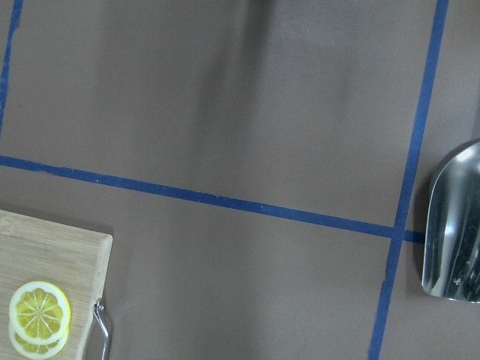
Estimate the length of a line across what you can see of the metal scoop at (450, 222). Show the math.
Actual span ~ 13.0 cm
Opposite edges: (450, 152), (450, 299)
Span in pixels = 299 - 152 = 147 px
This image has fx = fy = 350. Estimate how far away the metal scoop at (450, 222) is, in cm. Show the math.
Distance from the camera = focal length * actual span / span in pixels = 350 * 13.0 / 147 = 31.0 cm
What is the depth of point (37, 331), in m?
0.322
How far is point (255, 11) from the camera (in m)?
0.324
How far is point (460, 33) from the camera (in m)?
0.309
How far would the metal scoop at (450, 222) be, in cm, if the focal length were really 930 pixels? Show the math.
Distance from the camera = focal length * actual span / span in pixels = 930 * 13.0 / 147 = 82.2 cm
